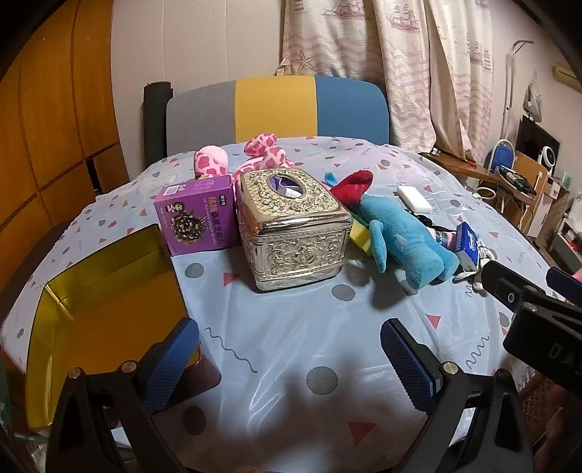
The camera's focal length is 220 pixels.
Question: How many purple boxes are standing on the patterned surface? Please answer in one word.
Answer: One

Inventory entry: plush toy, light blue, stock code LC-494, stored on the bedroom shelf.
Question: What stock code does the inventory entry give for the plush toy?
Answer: LC-494

Question: Report the point-to-point distance between the purple carton at 198,218 and the yellow-lined open box at 106,302. In metres, please. Leave out the unit.
Answer: 0.209

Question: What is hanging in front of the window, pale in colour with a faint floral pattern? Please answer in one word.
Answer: Curtains

Question: Which of the surface at 325,152 or the blue plush toy at 404,240 is the shorter distance from the camera?
Answer: blue plush toy at 404,240

Question: I want to know how far the yellow-lined open box at 106,302 is from the camera. In metres, please. Leave out the unit.
Answer: 0.261

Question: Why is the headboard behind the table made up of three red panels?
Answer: The panels are not red; they are grey, yellow and blue.

Question: Quick one: the purple carton at 198,218 nearer the lens than the silver tissue box at 291,226? Answer yes or no.
Answer: no

